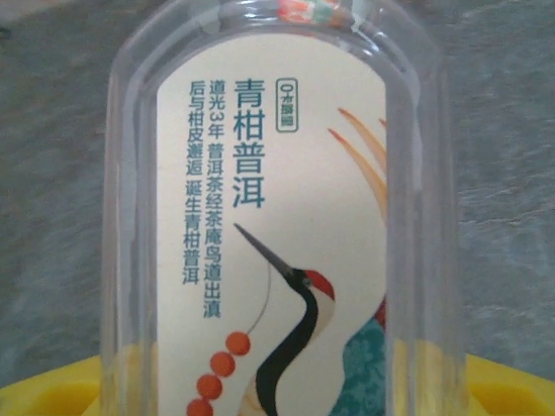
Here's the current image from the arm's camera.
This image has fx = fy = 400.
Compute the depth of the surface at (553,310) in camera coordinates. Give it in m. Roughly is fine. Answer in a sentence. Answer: Looking through the camera, the surface at (553,310) is about 0.20 m away.
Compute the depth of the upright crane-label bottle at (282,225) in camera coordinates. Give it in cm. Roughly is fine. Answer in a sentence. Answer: Seen from the camera, the upright crane-label bottle at (282,225) lies at a depth of 5 cm.
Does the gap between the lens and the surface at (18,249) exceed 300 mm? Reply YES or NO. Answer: YES.
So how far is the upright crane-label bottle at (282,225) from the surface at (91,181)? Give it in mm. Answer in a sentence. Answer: The segment joining the upright crane-label bottle at (282,225) and the surface at (91,181) has a length of 393 mm.
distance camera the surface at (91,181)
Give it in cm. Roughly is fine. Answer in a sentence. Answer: Measured from the camera, the surface at (91,181) is 40 cm away.
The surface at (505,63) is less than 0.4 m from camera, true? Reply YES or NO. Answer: YES.
